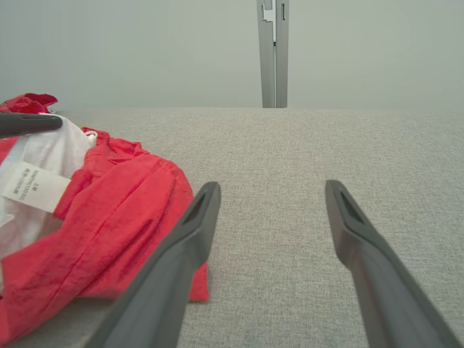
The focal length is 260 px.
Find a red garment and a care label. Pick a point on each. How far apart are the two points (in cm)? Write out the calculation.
Red garment: pixel (126, 198), depth: about 16.5 cm
Care label: pixel (36, 188), depth: about 14.9 cm
Difference across the image: about 4.7 cm
Depth difference = 16.5 - 14.9 = 1.6 cm
Distance = sqrt(difference across the image^2 + depth difference^2) = sqrt(4.7^2 + 1.6^2) = 5.0 cm
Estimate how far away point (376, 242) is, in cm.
7.8
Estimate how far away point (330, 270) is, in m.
0.193
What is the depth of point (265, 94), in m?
0.711
